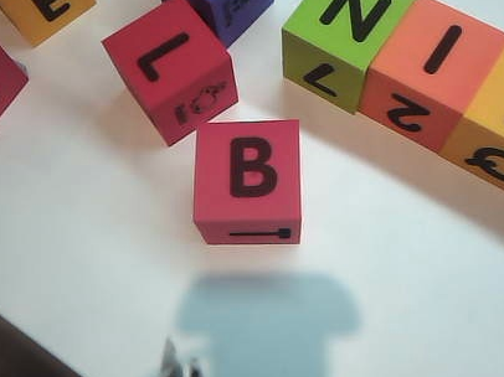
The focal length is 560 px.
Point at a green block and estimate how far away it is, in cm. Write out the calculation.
Location: (349, 13)
Edges: (296, 10), (376, 52)
Apparent span = √((376 - 296)² + (52 - 10)²) = 90 px
Real span ≈ 4.8 cm
Depth = focal length × real span / apparent span = 560 × 4.8 / 90 = 29.9 cm
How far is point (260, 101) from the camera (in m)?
0.336
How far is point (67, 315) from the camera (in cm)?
30.0
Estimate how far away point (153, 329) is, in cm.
29.4
